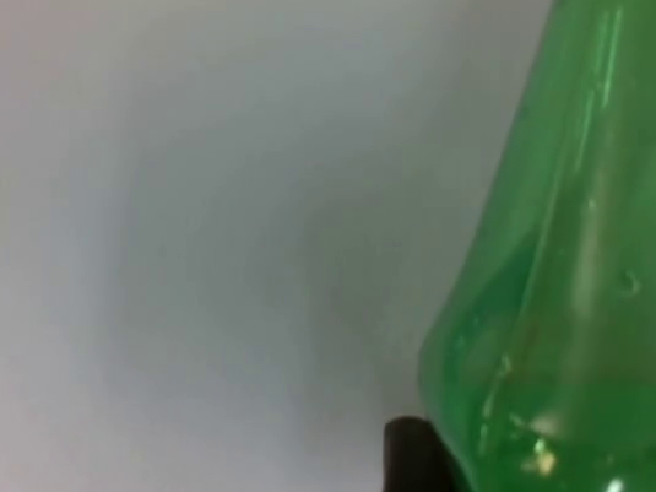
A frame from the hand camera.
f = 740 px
How far is the spot at (251, 37) from where the picture was taken in cm?
13.3 centimetres
Where along the depth axis is the spot at (125, 486), counting from the camera in cm?
14.6 centimetres
Calculate the distance from the spot at (80, 259) to the spot at (305, 111). I need it in cm.
5.1 centimetres
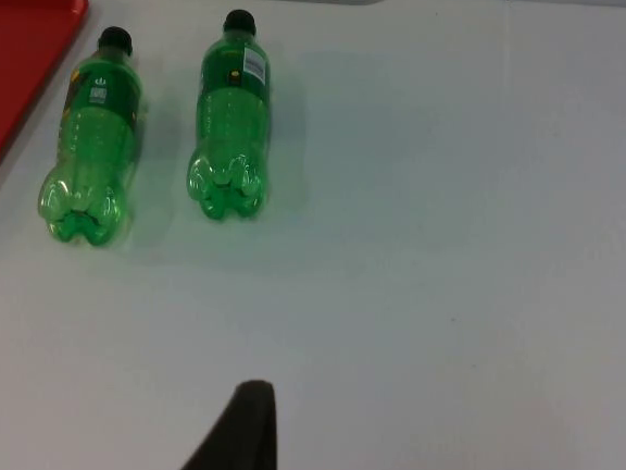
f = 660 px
How far is the red tray at (1, 62) from where the picture was taken in cm?
66.1 centimetres
Where along the depth axis is the spot at (205, 34), counting from the camera in cm?
69.2 centimetres
Calculate the distance from the spot at (205, 34) to the red tray at (1, 62). I need it in cm.
20.3 centimetres
